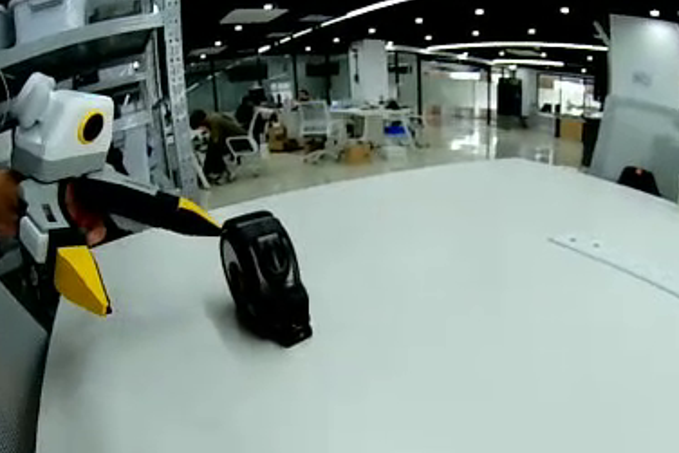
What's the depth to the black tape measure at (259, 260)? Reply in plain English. From the lens, the black tape measure at (259, 260) is about 27.4 centimetres away.
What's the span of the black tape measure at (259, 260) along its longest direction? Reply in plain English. Judging from the image, the black tape measure at (259, 260) is about 10.8 centimetres long.
